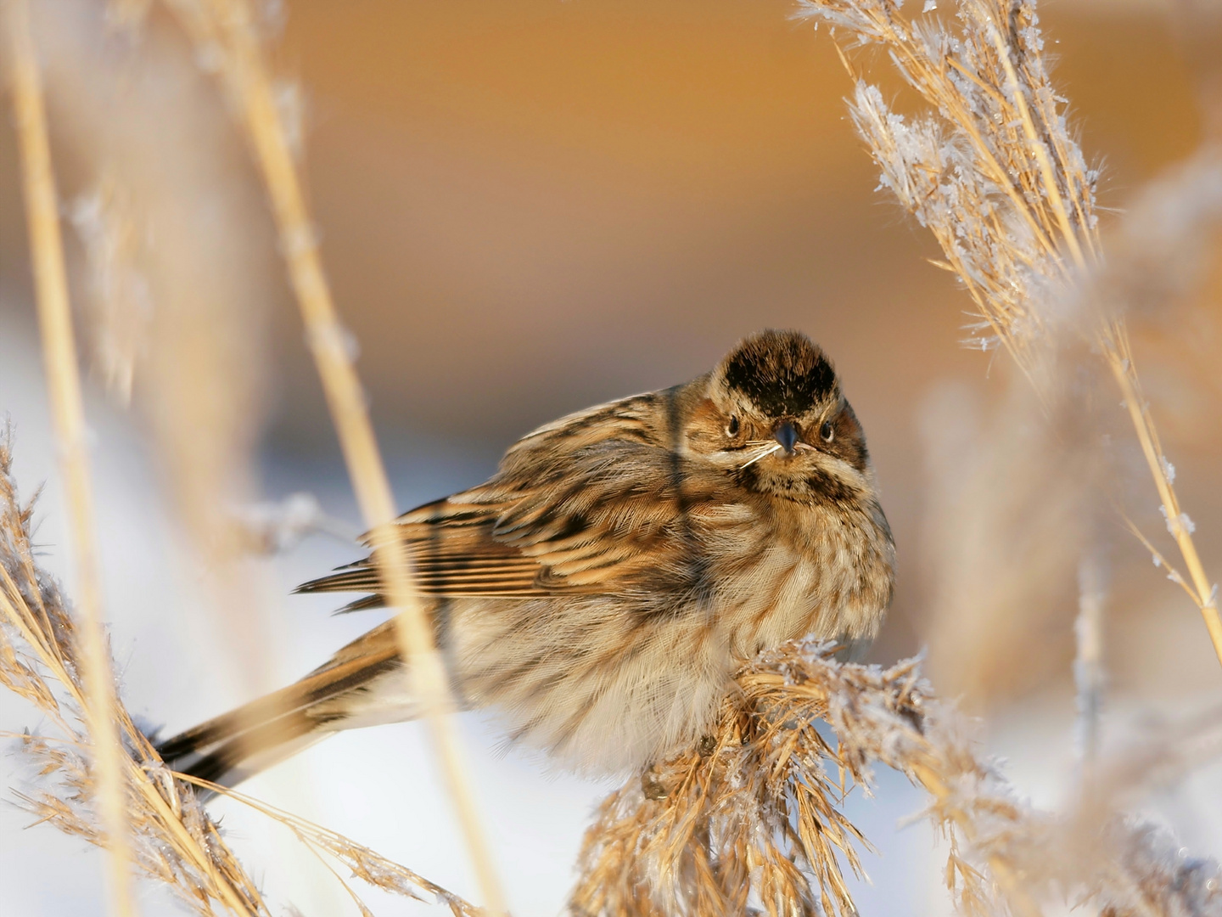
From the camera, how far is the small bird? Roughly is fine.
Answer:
~25 centimeters
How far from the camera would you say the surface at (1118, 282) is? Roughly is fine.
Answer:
~16 centimeters
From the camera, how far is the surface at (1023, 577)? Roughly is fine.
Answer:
~17 centimeters
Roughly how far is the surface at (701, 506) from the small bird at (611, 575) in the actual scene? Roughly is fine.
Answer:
~2 centimeters
